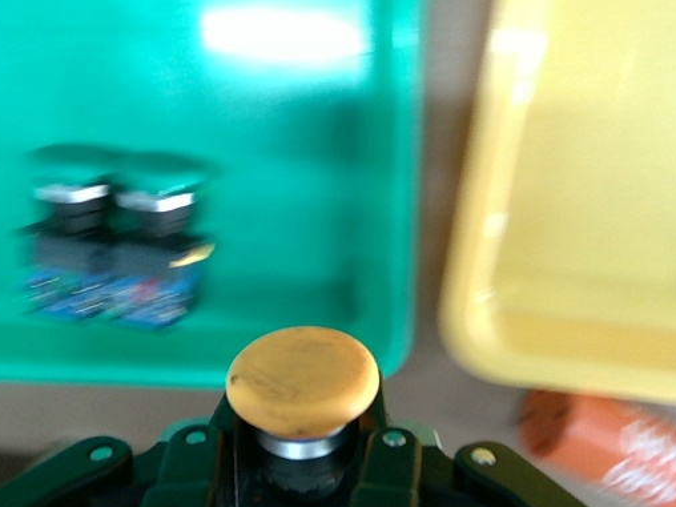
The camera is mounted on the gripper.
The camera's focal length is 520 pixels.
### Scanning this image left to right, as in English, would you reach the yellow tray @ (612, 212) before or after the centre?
After

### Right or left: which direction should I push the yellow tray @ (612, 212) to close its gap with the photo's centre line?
Left

